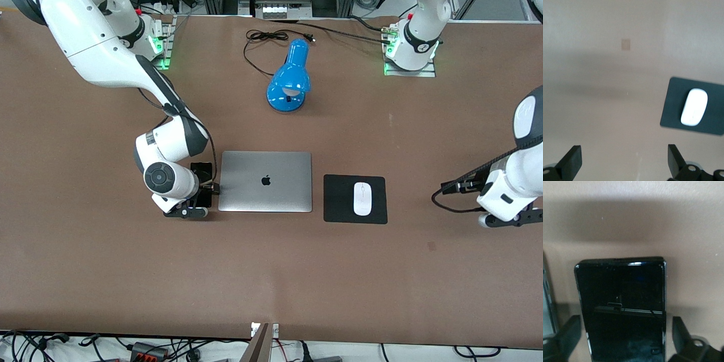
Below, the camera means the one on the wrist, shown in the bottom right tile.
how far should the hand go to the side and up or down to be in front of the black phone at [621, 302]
Correction is 0.1in left and 1.2in up.
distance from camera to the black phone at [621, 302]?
It's about 5.2in away.
